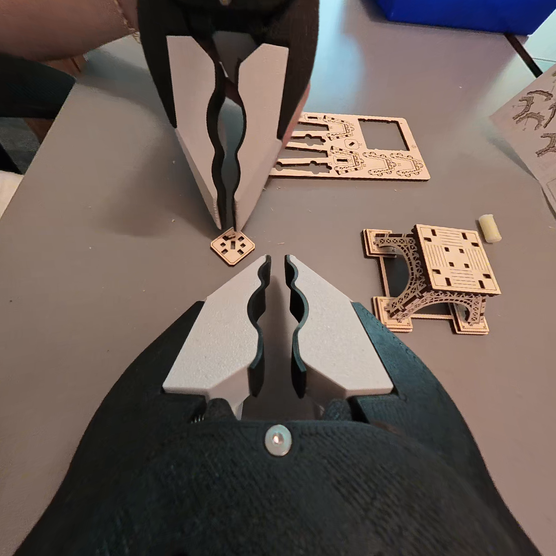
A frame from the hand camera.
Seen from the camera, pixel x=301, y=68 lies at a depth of 0.123 m.
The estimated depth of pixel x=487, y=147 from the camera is 0.262 m.
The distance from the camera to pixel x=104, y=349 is 0.141 m.
